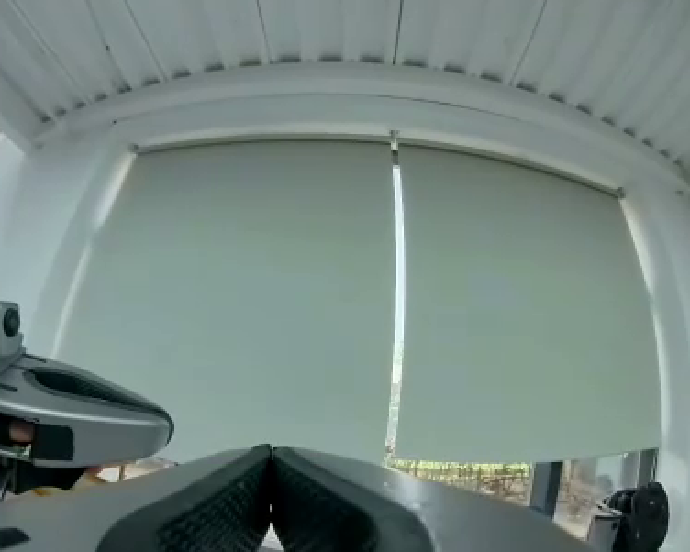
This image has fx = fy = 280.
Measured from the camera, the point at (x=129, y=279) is 1.21 metres away.
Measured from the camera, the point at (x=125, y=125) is 1.49 metres away.
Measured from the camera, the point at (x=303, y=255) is 1.34 metres away.
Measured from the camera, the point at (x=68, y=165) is 1.29 metres away.
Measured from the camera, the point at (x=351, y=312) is 1.24 metres away.
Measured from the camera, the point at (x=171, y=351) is 1.09 metres away.
